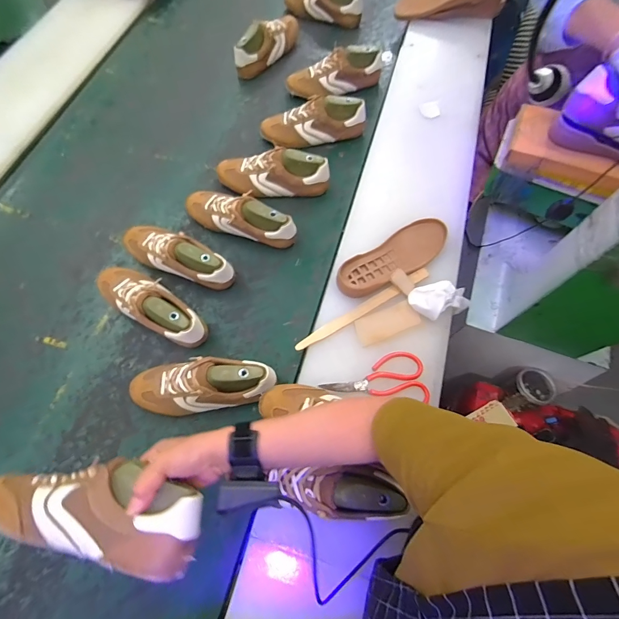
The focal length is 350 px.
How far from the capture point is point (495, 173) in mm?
798

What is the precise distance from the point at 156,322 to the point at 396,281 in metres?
0.462

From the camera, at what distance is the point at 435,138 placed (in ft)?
2.845

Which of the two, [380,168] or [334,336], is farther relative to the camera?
[380,168]

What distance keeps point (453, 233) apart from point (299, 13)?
1.012 m

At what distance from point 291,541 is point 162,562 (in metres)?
0.224

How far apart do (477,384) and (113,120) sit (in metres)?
1.219

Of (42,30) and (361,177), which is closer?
(361,177)

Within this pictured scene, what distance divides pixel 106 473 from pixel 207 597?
0.301 m

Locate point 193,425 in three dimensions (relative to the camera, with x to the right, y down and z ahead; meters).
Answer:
(-0.216, 0.216, 0.648)

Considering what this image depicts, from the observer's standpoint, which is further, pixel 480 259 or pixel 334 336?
pixel 480 259

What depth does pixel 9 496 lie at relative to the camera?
391 millimetres

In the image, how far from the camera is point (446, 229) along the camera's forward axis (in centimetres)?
74.0

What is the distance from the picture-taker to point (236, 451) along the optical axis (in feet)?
1.317

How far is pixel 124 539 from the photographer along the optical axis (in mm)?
362

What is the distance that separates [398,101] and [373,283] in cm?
58.1

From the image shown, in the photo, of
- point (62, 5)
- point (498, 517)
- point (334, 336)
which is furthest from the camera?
point (62, 5)

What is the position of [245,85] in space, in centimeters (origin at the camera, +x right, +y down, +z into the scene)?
(-19.2, -66.8, 104.1)

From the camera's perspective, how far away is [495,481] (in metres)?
0.211

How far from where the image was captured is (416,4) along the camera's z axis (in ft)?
3.449

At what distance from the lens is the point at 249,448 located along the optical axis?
404 mm

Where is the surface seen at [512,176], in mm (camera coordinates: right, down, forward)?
(448, -294, 768)

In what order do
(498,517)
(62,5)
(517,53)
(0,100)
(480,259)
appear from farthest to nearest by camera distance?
(517,53), (62,5), (0,100), (480,259), (498,517)
